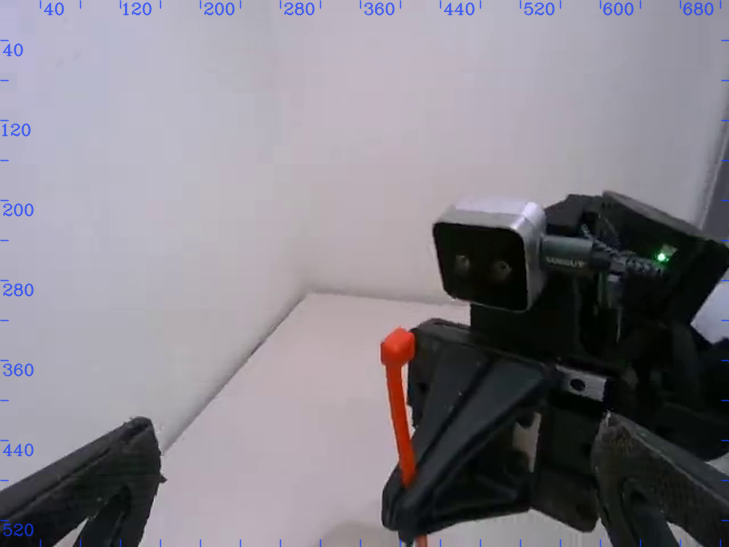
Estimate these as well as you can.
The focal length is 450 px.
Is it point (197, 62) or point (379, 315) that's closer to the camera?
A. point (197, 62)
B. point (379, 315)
A.
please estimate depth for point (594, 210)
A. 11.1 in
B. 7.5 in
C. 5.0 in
B.
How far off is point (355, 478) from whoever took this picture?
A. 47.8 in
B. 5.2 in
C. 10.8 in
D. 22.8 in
D.
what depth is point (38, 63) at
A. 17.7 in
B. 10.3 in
A.
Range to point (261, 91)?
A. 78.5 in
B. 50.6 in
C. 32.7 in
C.
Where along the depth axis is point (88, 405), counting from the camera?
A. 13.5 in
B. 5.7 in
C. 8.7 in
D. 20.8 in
D.
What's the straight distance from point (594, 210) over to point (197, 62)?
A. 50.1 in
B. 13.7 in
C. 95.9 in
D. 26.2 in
D.
